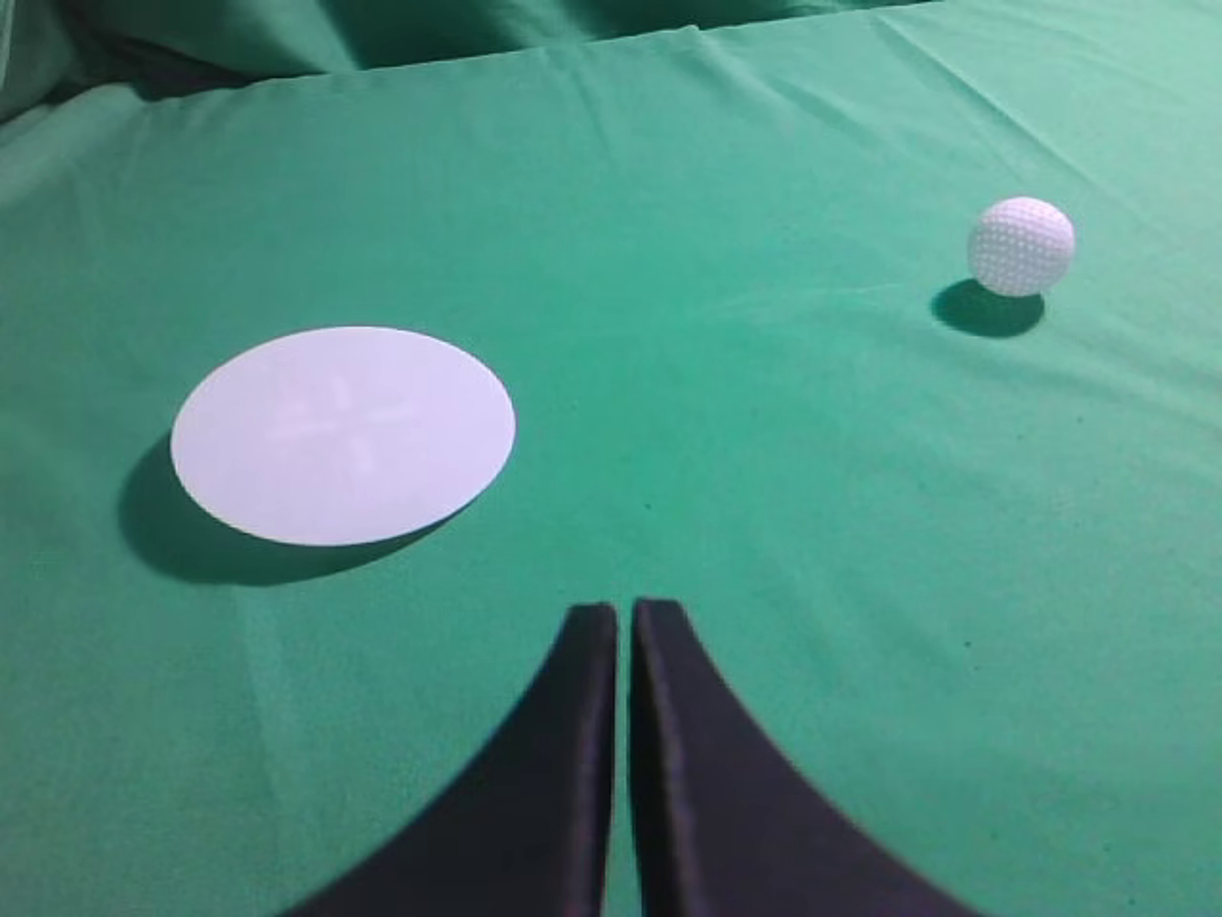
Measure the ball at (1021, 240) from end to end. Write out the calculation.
Real size: about 3.6 cm
Opposite edges: (1021, 197), (1021, 295)
Apparent size = 295 - 197 = 98 px
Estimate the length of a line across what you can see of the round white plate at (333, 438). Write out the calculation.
Real size: about 11.3 cm
Opposite edges: (172, 436), (514, 436)
Apparent size = 514 - 172 = 342 px
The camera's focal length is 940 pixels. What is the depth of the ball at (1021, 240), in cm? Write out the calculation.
Depth = focal length * real size / apparent size = 940 * 3.6 / 98 = 34.5 cm
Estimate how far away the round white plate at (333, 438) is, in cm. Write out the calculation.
Depth = focal length * real size / apparent size = 940 * 11.3 / 342 = 31.1 cm
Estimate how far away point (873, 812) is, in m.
0.22
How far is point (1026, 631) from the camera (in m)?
0.26
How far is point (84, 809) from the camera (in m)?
0.22
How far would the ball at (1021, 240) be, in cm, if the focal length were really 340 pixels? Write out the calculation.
Depth = focal length * real size / apparent size = 340 * 3.6 / 98 = 12.5 cm
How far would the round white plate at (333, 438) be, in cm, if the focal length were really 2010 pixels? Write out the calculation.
Depth = focal length * real size / apparent size = 2010 * 11.3 / 342 = 66.4 cm
